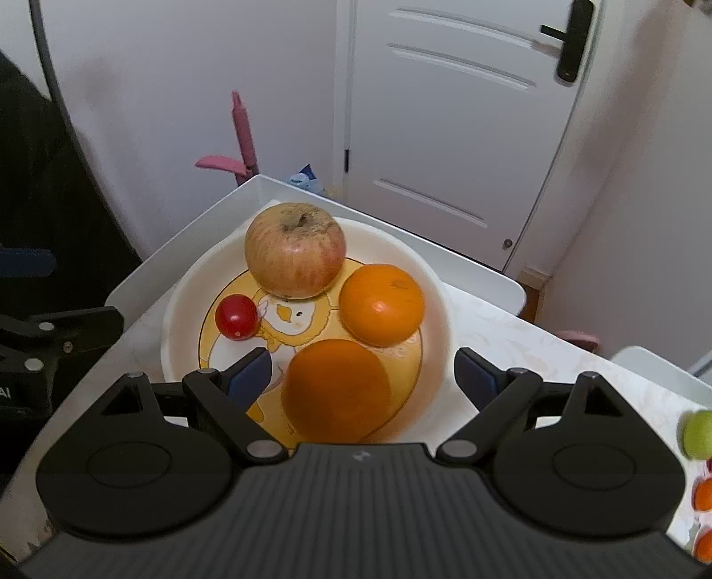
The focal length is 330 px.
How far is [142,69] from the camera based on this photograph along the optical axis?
1.544 ft

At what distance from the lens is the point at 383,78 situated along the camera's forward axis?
1.004m

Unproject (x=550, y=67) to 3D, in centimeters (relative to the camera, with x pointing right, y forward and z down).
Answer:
(55.1, 70.1, -60.0)

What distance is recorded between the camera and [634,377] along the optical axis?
0.215 metres

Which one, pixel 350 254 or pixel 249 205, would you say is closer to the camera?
pixel 350 254

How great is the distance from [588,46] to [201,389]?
107.8cm

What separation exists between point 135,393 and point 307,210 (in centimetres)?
18.1

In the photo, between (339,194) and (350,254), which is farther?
(339,194)

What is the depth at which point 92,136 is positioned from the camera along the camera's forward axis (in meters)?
0.448

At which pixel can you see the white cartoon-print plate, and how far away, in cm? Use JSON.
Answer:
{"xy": [437, 284], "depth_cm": 23.6}

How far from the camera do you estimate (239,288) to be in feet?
0.835

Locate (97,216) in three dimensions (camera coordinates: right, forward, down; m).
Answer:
(-0.456, 0.436, -0.103)

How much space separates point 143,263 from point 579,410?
0.918ft

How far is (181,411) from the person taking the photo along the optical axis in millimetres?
83

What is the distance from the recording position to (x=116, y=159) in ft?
1.726

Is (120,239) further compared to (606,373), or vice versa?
(120,239)

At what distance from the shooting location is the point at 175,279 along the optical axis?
0.827 ft

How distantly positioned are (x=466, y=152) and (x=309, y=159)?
1.906 feet
